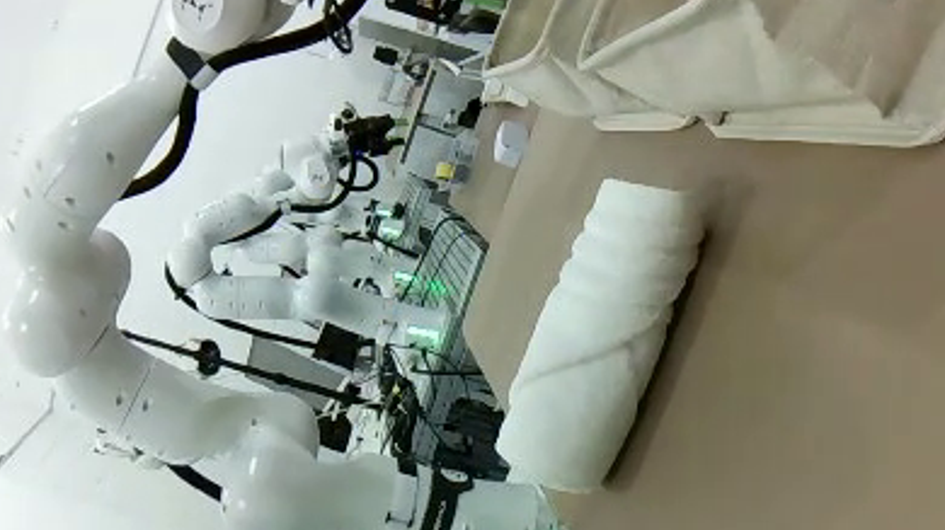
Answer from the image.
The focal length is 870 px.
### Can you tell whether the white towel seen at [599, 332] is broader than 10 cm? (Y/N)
N

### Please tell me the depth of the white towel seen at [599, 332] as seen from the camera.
Its depth is about 56.3 cm.

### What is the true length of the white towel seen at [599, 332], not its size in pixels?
My estimate is 21.1 cm.

